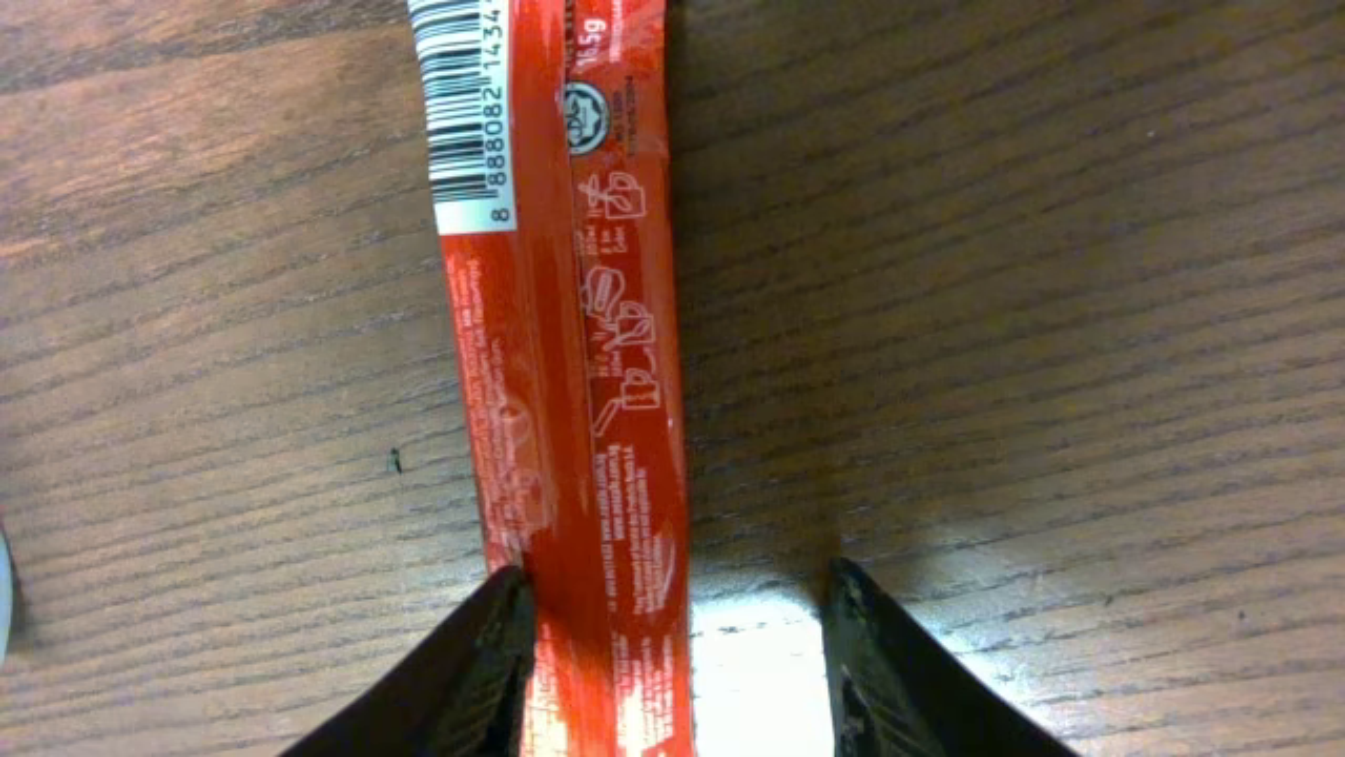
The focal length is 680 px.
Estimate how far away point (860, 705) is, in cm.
8.1
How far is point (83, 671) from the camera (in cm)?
12.1
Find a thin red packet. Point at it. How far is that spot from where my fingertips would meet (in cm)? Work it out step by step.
Where the fingertips would meet: pixel (664, 626), depth ≈ 9.5 cm
Thin red packet: pixel (539, 70), depth ≈ 7.9 cm
Ahead = object depth - fingertip depth = 7.9 - 9.5 = -1.6 cm
Right of the fingertips ≈ -1.5 cm
Down from the fingertips ≈ -7.0 cm
Distance = sqrt(ahead^2 + right^2 + down^2) = sqrt((-1.6)^2 + (-1.5)^2 + (-7.0)^2) = 7.3 cm
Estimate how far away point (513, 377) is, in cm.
8.4
